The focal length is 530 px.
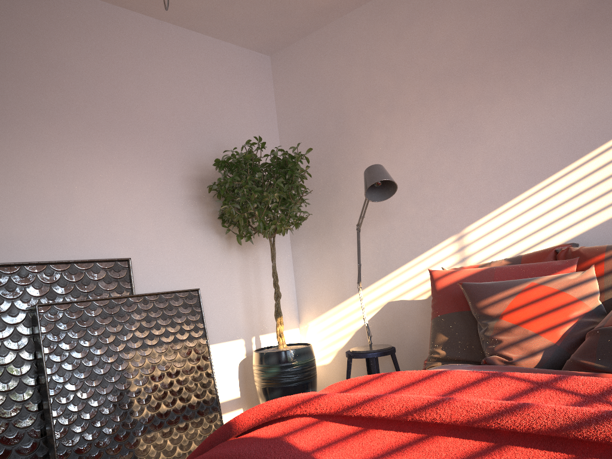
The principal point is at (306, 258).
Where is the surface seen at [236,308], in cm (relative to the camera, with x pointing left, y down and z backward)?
(51, 36, -390)

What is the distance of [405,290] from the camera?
3.65 m

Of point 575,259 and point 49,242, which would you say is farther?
point 49,242

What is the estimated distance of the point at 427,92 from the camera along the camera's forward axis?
3480mm

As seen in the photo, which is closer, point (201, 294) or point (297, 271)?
point (201, 294)

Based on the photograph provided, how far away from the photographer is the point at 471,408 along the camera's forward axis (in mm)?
1210

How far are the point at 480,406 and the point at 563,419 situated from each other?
0.18 m

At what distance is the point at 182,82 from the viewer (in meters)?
3.78

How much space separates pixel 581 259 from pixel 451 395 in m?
1.47

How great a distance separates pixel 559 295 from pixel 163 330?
86.5 inches

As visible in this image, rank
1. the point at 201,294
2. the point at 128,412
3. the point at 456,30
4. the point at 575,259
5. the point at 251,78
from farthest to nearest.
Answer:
the point at 251,78
the point at 201,294
the point at 456,30
the point at 128,412
the point at 575,259

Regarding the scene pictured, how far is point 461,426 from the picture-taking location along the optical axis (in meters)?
1.32

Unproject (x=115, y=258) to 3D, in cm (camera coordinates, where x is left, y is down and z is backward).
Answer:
(114, 0, -316)

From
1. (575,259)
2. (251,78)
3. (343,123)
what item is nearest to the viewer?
(575,259)

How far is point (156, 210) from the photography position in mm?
3511

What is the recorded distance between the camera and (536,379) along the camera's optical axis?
146cm

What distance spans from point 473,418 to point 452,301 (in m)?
1.54

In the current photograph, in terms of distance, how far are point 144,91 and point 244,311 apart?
169 cm

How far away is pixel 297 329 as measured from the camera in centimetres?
434

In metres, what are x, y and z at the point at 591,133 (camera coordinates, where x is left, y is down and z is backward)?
(-1.52, -0.67, -2.83)

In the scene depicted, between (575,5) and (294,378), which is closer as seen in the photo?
(575,5)

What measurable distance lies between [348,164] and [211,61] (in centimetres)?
130

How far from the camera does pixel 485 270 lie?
8.95 ft
